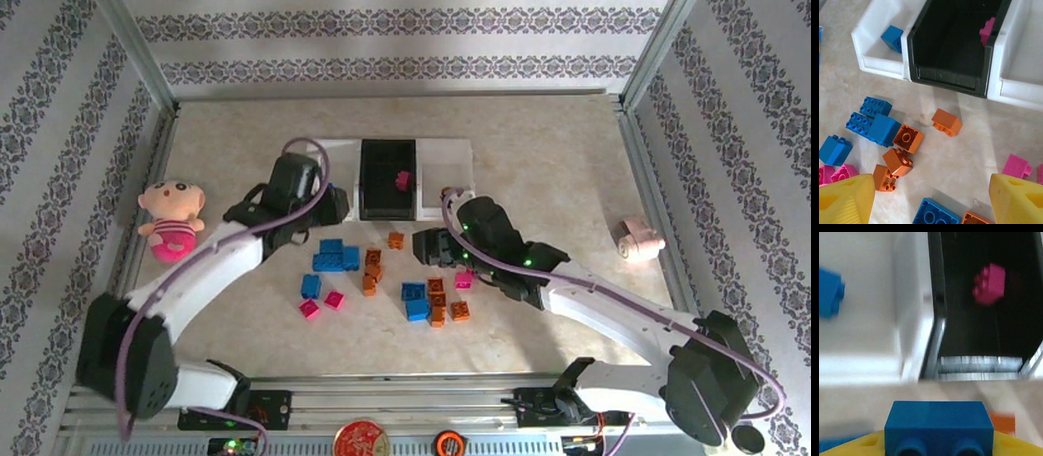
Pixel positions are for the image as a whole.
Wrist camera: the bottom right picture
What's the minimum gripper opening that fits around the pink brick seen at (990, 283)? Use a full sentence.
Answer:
In reality, the pink brick seen at (990, 283) is 0.036 m wide.
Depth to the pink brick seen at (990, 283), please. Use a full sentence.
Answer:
The distance between the lens and the pink brick seen at (990, 283) is 0.274 m.
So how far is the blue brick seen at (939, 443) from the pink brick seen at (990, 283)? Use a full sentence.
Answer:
The real-world distance between the blue brick seen at (939, 443) and the pink brick seen at (990, 283) is approximately 0.231 m.
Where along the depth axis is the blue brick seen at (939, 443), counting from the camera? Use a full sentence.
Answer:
As far as I can tell, the blue brick seen at (939, 443) is 0.073 m from the camera.
